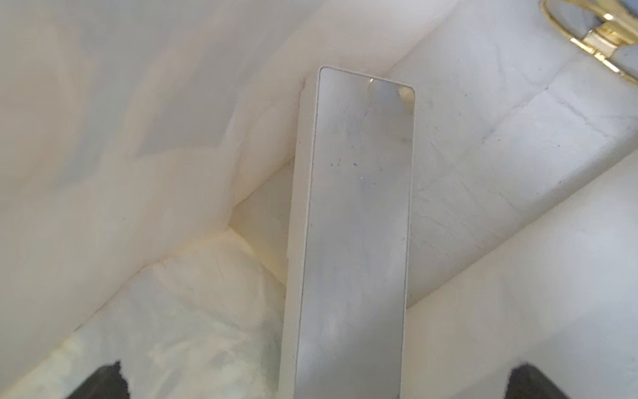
- For this photo, is the point at (599, 4) or the point at (593, 155) closer to the camera?
- The point at (599, 4)
- What's the z-distance of the point at (159, 298) from the camera, in metres?
- 0.202m
- How do the point at (166, 369) and the point at (507, 153) compare, which is closer to the camera?
- The point at (166, 369)
